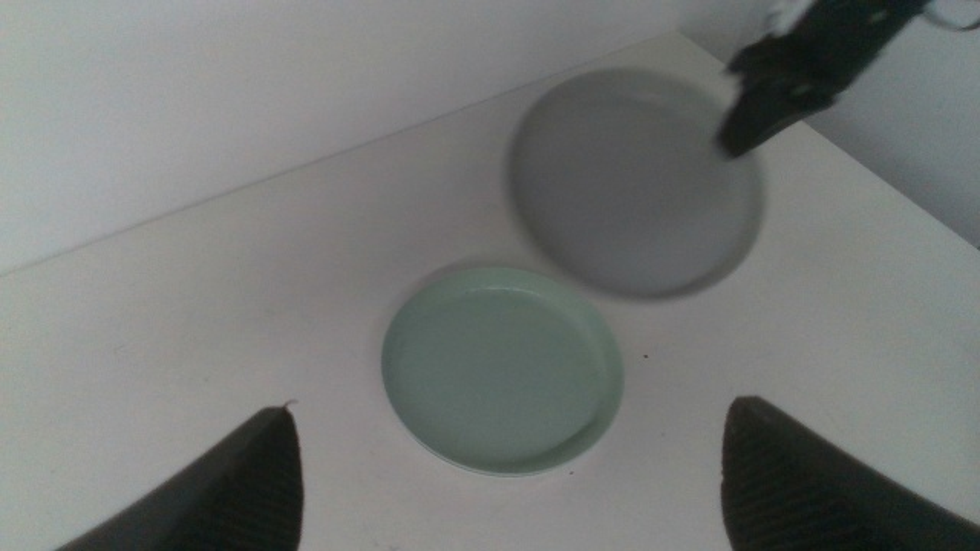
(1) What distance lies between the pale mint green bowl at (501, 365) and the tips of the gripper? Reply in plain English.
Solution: Something like 42.3 cm.
